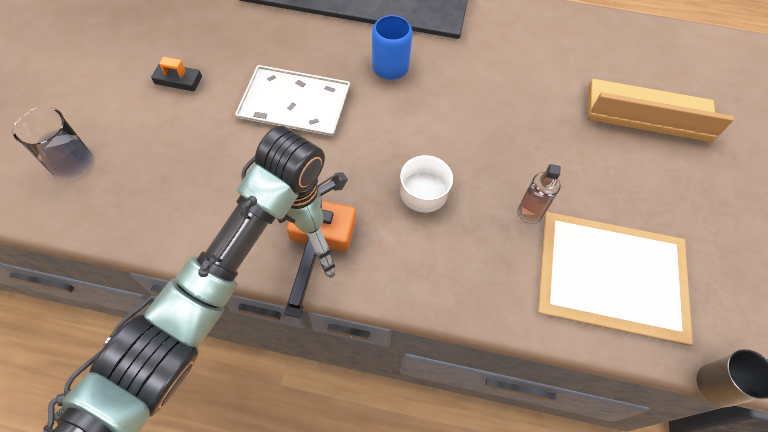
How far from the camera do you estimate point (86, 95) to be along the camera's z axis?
1.172 metres

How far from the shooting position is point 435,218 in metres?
1.046

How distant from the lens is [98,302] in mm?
1567

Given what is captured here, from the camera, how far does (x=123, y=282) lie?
133.1 centimetres

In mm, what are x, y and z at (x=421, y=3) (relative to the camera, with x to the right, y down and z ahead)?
(96, -545, 1326)

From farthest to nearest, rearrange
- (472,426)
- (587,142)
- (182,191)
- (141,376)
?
(472,426), (587,142), (182,191), (141,376)

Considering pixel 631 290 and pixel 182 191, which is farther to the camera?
pixel 182 191

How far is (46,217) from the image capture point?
40.22 inches

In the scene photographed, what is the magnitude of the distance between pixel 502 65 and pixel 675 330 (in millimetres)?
698

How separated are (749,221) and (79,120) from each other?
144.3cm

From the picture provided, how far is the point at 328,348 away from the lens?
4.852ft

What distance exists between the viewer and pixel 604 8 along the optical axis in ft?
4.475

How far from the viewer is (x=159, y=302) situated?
64.2cm

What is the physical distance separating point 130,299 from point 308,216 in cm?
93.3

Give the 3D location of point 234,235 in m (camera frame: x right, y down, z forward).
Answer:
(-0.190, 0.025, 0.657)

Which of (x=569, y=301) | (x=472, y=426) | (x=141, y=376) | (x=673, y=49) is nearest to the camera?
(x=141, y=376)

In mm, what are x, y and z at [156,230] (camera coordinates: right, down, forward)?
(-447, 28, 1015)

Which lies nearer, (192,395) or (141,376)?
(141,376)

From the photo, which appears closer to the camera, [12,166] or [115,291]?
[12,166]

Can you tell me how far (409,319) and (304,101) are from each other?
55.2 centimetres

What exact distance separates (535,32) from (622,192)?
487mm

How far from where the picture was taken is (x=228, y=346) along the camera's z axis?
5.562 feet

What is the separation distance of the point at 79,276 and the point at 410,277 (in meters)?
0.945
